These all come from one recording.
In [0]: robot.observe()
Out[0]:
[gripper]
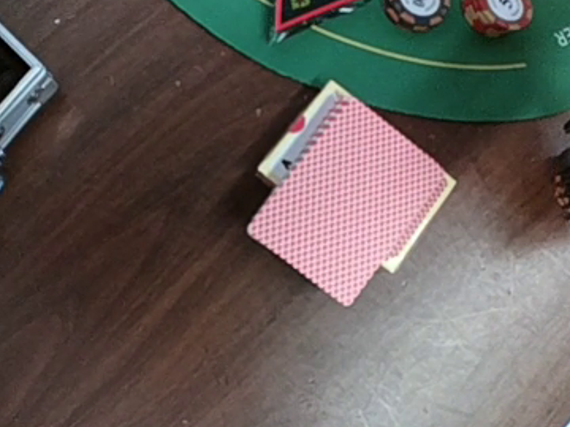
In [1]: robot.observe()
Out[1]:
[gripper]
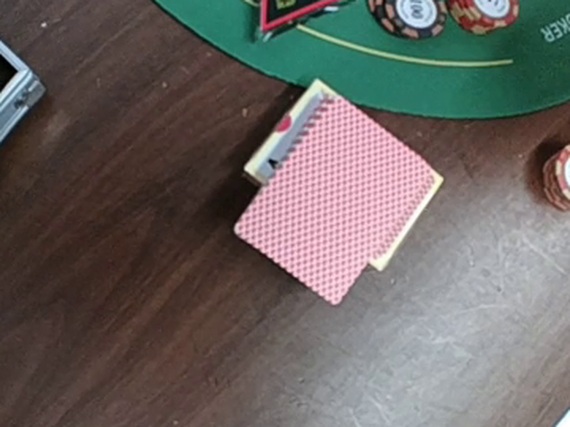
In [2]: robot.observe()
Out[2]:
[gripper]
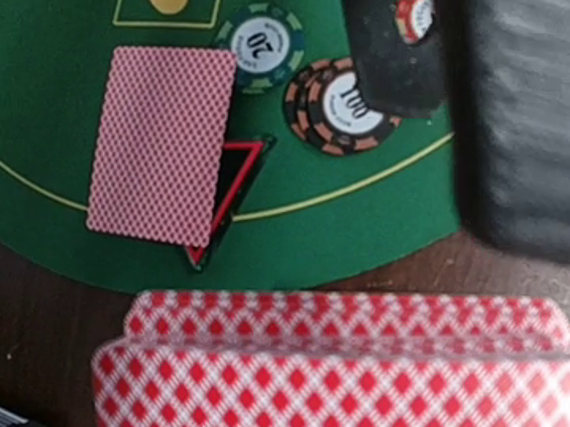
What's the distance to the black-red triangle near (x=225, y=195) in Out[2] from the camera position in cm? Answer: ~23 cm
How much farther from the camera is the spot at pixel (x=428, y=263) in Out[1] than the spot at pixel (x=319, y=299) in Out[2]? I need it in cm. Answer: 23 cm
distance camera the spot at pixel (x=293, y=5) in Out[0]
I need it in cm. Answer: ~30 cm
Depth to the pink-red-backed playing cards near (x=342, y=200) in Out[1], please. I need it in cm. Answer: ~26 cm
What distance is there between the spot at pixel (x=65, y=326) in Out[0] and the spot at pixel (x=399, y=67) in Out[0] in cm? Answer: ~25 cm
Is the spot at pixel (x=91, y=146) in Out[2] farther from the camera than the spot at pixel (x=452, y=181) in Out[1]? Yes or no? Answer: no
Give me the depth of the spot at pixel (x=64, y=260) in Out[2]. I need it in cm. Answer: ~26 cm
